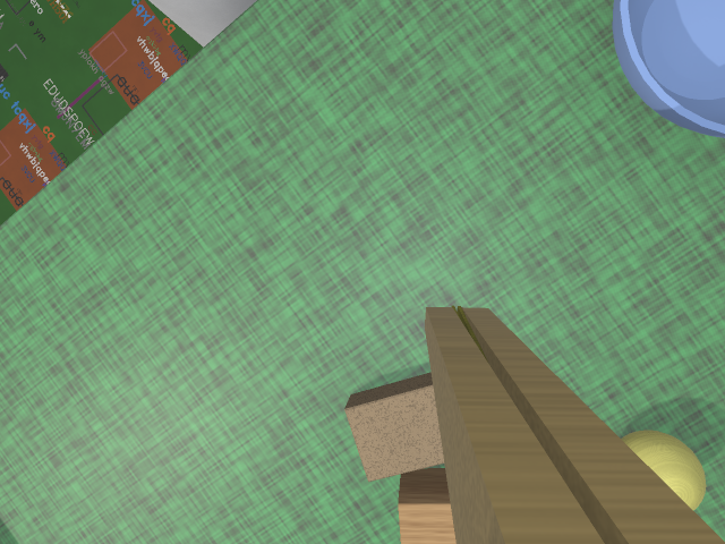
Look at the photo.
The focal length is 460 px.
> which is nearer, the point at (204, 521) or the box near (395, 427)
The box near (395, 427).
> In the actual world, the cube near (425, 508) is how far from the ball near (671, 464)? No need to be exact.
114 millimetres.
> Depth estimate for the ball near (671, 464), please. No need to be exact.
209 millimetres.
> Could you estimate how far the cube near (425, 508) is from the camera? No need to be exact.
226 millimetres.
